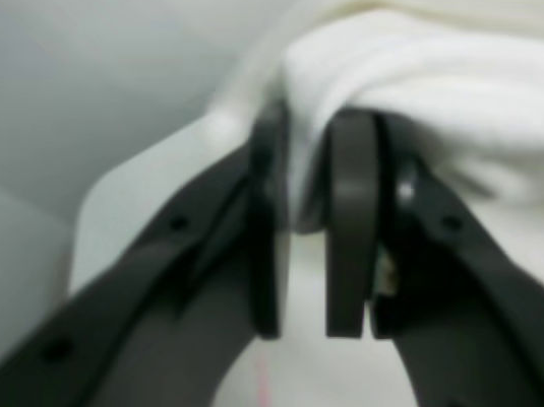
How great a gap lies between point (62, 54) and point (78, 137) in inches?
4.97

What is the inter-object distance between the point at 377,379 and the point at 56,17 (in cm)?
48.3

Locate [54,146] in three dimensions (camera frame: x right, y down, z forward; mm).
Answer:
(-277, -75, 735)

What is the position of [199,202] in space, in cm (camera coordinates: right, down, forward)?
(-1.2, 0.0, 9.3)

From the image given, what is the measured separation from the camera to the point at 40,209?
0.829 metres

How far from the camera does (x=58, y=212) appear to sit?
0.842 meters

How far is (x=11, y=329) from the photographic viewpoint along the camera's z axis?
723mm

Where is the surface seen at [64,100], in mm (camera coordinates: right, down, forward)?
(-244, -124, 677)

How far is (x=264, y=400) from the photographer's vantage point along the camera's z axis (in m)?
0.399

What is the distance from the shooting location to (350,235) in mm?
99

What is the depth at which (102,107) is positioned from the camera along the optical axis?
67.5 centimetres

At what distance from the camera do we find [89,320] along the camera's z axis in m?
0.069

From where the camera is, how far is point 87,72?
0.640 metres

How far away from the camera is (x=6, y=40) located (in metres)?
0.617
